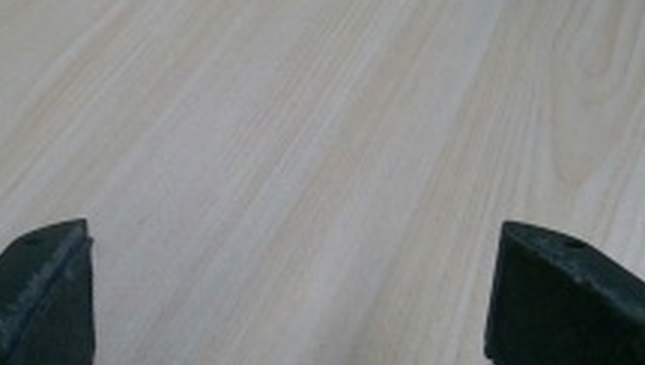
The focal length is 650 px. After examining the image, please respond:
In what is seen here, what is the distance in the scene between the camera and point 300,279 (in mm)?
169

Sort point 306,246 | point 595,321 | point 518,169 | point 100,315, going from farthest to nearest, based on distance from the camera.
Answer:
point 518,169, point 306,246, point 100,315, point 595,321

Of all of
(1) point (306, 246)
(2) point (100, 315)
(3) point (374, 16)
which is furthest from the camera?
(3) point (374, 16)

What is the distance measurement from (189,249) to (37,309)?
9.7 centimetres

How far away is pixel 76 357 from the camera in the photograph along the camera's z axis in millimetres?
88

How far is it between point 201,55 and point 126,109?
0.111ft

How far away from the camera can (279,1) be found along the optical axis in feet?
0.782

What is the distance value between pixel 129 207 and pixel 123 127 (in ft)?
0.099

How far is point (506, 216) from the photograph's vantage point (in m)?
0.190

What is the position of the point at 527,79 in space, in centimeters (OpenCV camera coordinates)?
(6.6, -3.4, 22.8)

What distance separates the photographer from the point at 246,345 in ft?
0.509

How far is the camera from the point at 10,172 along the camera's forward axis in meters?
0.177

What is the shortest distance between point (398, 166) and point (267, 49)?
0.206 feet

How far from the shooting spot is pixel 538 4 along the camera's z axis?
10.00 inches

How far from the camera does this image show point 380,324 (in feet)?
0.537

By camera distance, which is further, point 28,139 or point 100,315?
point 28,139

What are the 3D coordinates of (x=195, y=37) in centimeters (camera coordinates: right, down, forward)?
(-4.4, -4.9, 22.1)

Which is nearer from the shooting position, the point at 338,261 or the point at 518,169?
the point at 338,261

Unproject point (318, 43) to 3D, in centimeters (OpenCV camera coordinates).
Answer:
(-0.2, -4.7, 22.6)

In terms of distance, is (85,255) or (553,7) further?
(553,7)

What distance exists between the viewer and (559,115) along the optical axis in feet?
0.717

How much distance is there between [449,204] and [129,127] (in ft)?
0.317

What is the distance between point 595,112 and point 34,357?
19.7cm
